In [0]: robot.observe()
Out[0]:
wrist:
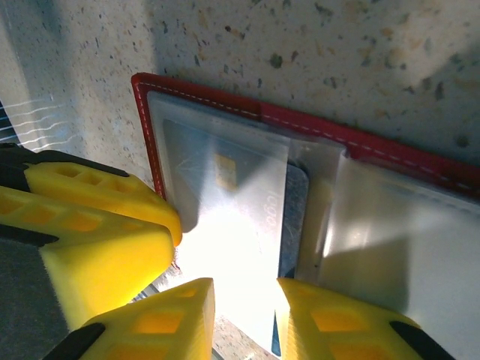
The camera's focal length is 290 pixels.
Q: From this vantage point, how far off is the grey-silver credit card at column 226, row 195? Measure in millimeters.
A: The depth is 93mm.
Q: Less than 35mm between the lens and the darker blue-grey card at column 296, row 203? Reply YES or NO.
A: NO
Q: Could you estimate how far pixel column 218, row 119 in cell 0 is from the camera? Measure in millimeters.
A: About 81mm.
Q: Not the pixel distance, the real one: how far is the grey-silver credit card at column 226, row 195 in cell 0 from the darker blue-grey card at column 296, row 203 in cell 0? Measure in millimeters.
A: That's roughly 27mm.
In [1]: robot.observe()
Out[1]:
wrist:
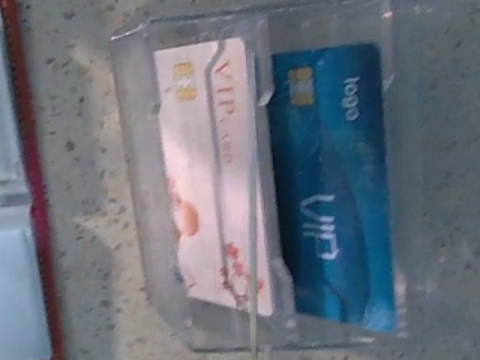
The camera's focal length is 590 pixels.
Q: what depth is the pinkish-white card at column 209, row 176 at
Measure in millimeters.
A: It's roughly 184mm from the lens.
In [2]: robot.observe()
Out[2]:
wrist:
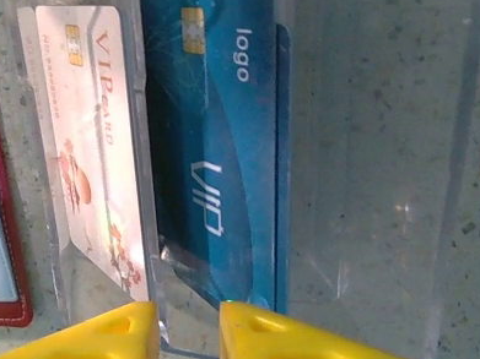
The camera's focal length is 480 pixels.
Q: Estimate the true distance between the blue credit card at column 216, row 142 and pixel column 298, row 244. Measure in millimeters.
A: About 76mm apart.
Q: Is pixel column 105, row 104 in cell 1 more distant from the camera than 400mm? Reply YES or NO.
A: NO
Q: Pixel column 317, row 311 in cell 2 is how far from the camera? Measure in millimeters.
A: It's roughly 192mm from the lens.
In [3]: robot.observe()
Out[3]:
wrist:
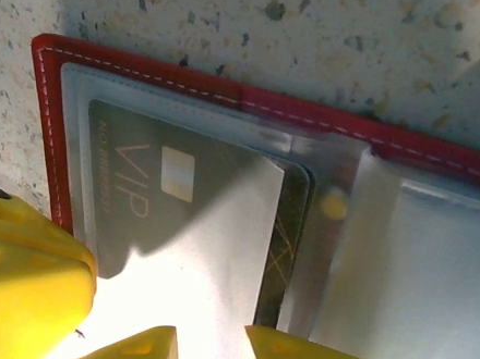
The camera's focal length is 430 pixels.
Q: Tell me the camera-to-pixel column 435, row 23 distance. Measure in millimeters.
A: Close to 64mm.
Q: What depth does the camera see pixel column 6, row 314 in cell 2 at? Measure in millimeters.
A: I'd estimate 193mm.
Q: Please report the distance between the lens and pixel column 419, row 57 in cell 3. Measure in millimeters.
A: Roughly 66mm.
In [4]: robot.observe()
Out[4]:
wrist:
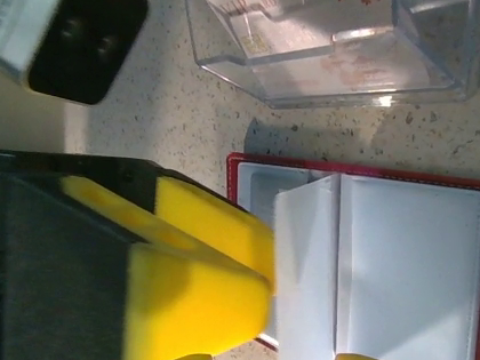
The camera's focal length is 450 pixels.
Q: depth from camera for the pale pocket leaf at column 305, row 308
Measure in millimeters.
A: About 167mm from the camera.
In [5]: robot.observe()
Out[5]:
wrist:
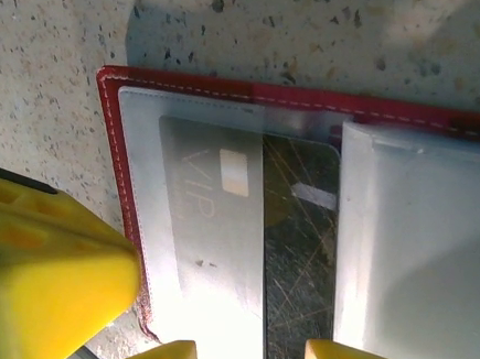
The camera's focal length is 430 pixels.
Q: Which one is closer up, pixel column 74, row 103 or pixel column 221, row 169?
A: Pixel column 221, row 169.
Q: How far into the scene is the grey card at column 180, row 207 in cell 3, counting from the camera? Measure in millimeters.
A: Approximately 97mm.
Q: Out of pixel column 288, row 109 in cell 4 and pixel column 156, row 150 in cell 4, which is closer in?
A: Pixel column 288, row 109 in cell 4 is nearer.
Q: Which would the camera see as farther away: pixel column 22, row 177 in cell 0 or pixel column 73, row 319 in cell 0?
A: Pixel column 22, row 177 in cell 0 sits farther back.
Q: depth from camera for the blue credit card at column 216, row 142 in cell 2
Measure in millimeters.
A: About 118mm.
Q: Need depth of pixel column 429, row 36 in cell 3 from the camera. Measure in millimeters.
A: 65mm.
